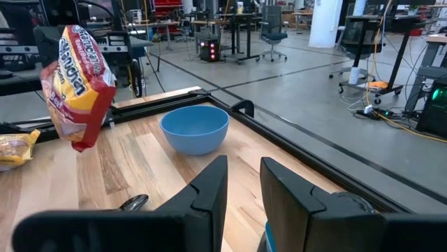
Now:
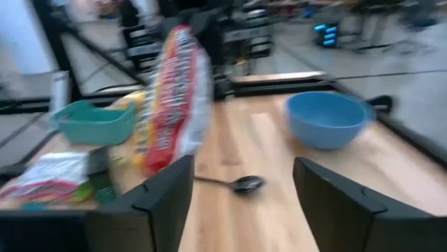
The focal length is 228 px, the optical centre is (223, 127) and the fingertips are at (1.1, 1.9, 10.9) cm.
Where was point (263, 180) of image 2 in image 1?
[145, 199]
